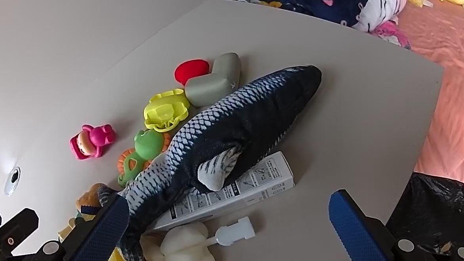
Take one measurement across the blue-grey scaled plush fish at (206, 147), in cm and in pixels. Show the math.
Actual size: about 5.7 cm
Edge pixels: (185, 124), (235, 179)
Size in pixels = sqrt((235 - 185)^2 + (179 - 124)^2) = 74 px
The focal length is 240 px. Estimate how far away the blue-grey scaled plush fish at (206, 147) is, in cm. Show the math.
Distance from the camera = focal length * actual size / size in pixels = 240 * 5.7 / 74 = 18.5 cm
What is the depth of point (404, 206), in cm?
27.0
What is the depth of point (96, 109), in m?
0.355
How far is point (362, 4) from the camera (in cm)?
40.0
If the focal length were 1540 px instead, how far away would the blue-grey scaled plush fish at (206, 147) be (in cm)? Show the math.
Distance from the camera = focal length * actual size / size in pixels = 1540 * 5.7 / 74 = 118.6 cm
